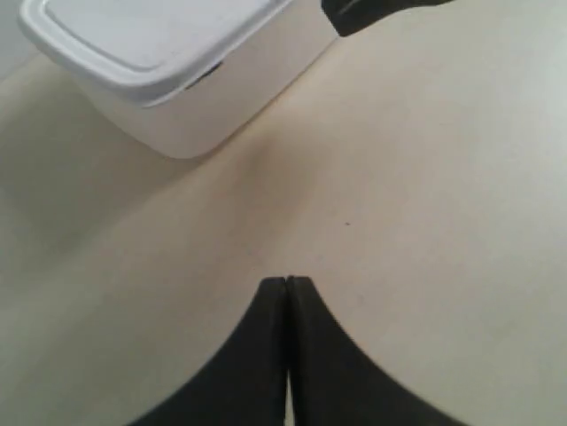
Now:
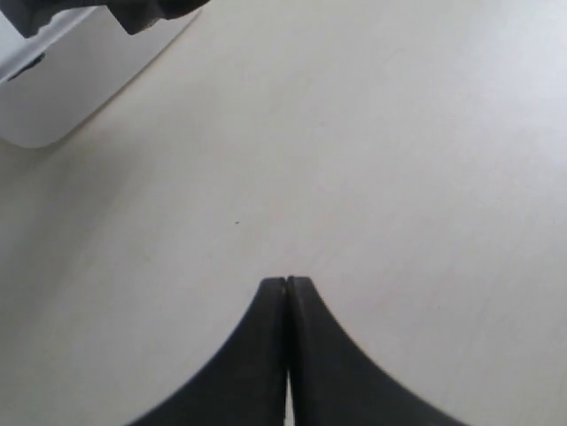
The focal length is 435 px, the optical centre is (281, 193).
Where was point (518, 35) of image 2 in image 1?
out of view
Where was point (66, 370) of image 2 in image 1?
[172, 369]
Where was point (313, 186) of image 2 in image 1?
[432, 196]
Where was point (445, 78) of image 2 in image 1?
out of view
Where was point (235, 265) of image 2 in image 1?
[348, 274]
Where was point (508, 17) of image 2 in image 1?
out of view
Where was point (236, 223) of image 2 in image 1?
[348, 229]
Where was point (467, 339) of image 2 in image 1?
out of view
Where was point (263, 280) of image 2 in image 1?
on the gripper
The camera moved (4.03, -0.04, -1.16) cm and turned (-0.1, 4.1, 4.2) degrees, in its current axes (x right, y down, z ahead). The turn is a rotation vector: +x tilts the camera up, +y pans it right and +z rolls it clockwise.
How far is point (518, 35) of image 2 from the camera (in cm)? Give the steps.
In image 1: out of view, so can't triangulate
Depth by eye ≈ 26.5 cm
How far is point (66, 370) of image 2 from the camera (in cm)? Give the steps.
In image 1: (172, 369)
Lens distortion: small
Corrected for the turn = (172, 369) rotated by (0.1, -4.1, -4.2) degrees = (152, 380)
Disparity in x = 152 − 66 = 86 px
Pixels from centre = 152 − 281 = -129 px
Depth = (focal length × move right − pixels from centre × move ahead) / disparity = (435 × 4.03 − (-129) × (-1.16)) / 86 = (1753.05 − 149.64) / 86 = 1603.41 / 86 = 18.6 cm
